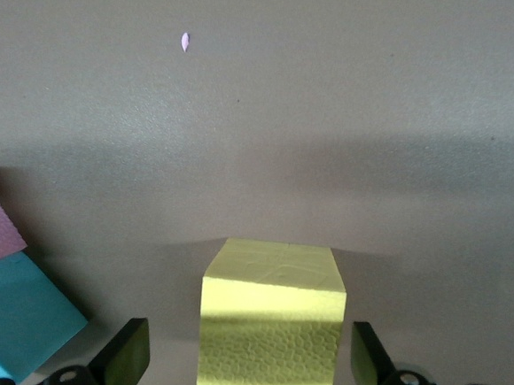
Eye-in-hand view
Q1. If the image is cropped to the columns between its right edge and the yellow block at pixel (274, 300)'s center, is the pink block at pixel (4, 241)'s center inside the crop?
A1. no

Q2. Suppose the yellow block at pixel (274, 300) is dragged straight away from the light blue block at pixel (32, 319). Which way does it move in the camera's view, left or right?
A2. right

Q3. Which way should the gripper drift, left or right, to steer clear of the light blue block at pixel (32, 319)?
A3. right

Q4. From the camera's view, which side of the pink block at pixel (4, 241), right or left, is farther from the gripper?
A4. left

